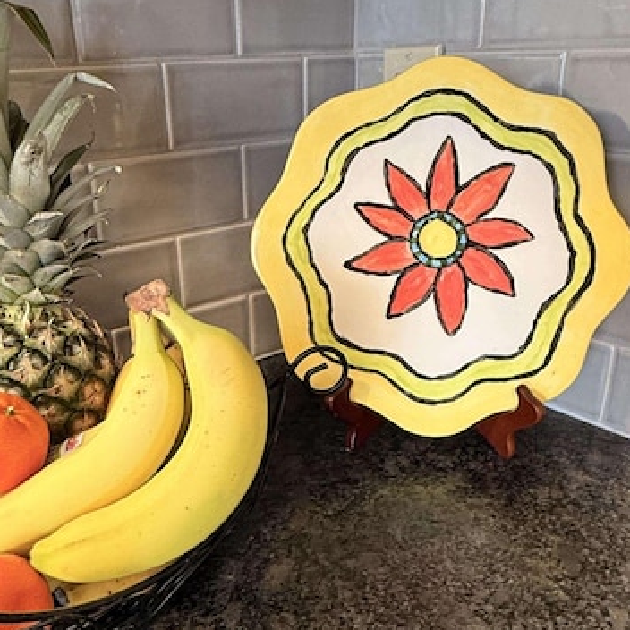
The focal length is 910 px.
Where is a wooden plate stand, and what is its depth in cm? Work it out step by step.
Pixel: (485, 428)
Opposite edges: (326, 407), (537, 423)
Span in pixels = √((537 - 326)² + (423 - 407)²) = 212 px
Physical span ≈ 14.5 cm
Depth = focal length × physical span / span in pixels = 910 × 14.5 / 212 = 62.2 cm
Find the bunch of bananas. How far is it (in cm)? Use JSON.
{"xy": [138, 460], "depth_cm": 49.6}
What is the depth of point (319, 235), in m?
0.659
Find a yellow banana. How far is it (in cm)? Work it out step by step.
Pixel: (185, 471)
Opposite edges: (106, 578), (242, 346)
Span in pixels = √((242 - 106)² + (578 - 346)²) = 269 px
Physical span ≈ 14.3 cm
Depth = focal length × physical span / span in pixels = 910 × 14.3 / 269 = 48.4 cm
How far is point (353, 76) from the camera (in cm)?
79.1
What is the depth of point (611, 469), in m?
0.612
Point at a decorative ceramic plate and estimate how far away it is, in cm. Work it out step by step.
Pixel: (442, 244)
Opposite edges: (260, 276), (618, 212)
Span in pixels = √((618 - 260)² + (276 - 212)²) = 364 px
Physical span ≈ 25.3 cm
Depth = focal length × physical span / span in pixels = 910 × 25.3 / 364 = 63.2 cm
